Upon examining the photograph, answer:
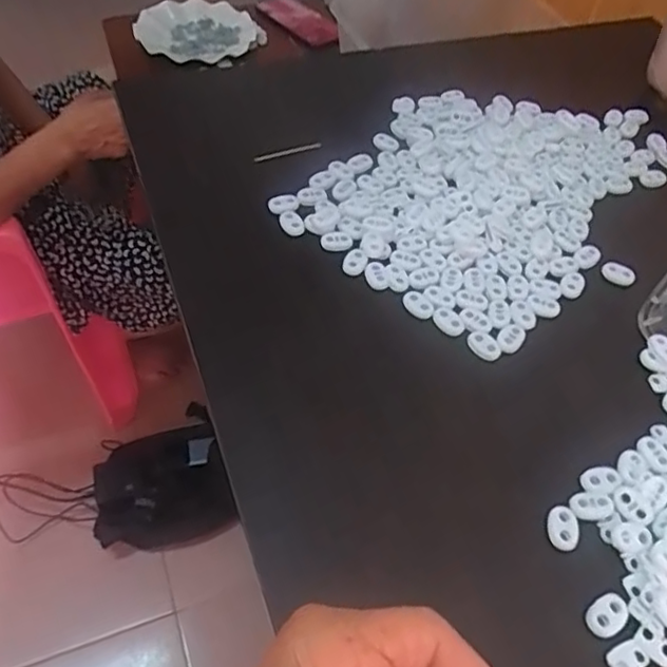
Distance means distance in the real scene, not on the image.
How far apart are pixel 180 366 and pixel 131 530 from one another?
1.056 ft

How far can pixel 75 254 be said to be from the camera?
35.61 inches

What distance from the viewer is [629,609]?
312 mm

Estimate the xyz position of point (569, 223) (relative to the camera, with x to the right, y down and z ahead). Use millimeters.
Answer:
(179, -84, 480)

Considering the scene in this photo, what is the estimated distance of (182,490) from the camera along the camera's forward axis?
1076 millimetres

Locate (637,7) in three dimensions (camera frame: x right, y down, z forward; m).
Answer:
(0.372, -0.398, 0.767)

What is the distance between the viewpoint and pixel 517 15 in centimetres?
91.7

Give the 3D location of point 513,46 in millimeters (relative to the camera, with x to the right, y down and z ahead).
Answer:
(196, -312, 685)

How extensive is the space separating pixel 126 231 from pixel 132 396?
0.348 metres

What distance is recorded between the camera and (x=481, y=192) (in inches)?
19.11

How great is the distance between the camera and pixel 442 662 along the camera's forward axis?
0.753 ft

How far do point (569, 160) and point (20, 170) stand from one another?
634mm

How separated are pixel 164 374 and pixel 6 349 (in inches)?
18.42

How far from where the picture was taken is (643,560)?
325 mm

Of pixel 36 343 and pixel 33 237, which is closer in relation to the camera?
pixel 33 237

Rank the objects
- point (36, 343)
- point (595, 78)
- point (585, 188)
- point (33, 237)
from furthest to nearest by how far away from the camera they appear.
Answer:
point (36, 343) > point (33, 237) > point (595, 78) > point (585, 188)

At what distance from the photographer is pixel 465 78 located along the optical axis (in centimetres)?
69.2

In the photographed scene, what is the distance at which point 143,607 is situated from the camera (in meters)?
1.086

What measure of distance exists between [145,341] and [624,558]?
98.4cm

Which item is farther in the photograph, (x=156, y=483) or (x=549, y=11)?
(x=156, y=483)

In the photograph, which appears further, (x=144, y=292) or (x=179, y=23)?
(x=179, y=23)

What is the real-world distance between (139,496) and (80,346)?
0.263 metres

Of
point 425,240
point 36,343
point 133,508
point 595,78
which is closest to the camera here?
point 425,240
